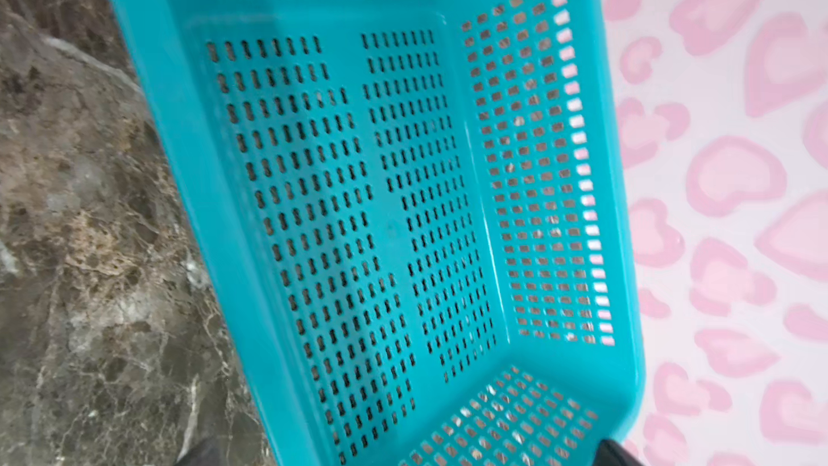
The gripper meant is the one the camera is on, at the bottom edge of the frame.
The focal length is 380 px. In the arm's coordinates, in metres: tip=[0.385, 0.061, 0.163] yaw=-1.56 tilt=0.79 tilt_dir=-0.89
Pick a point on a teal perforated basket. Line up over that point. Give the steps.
Teal perforated basket: at (155, 78)
Going straight down, the gripper lands at: (226, 337)
Error right in the image ≈ -0.045 m
Error up in the image ≈ 0.092 m
Image right, in the arm's axes = (cos(yaw), sin(yaw)) = (cos(-1.56), sin(-1.56)) = (0.011, -1.000)
Image up, in the arm's axes = (-sin(yaw), cos(yaw)) = (1.000, 0.011)
Move = error right × image right + error up × image up = -0.045 × (0.011, -1.000) + 0.092 × (1.000, 0.011) = (0.092, 0.046) m
New position = tip + move = (0.385, 0.061) + (0.092, 0.046) = (0.477, 0.107) m
Length of the move = √(0.092² + 0.046²) = 0.103 m
Already lined up (within 0.02 m)? 0.103 ≥ 0.02, so no
